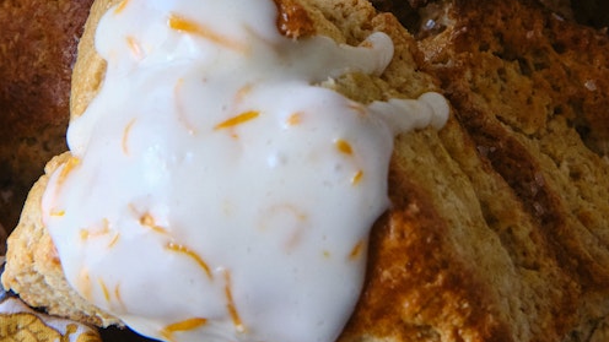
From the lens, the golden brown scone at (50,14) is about 31 centimetres away.
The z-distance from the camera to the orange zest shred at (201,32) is 26 centimetres.
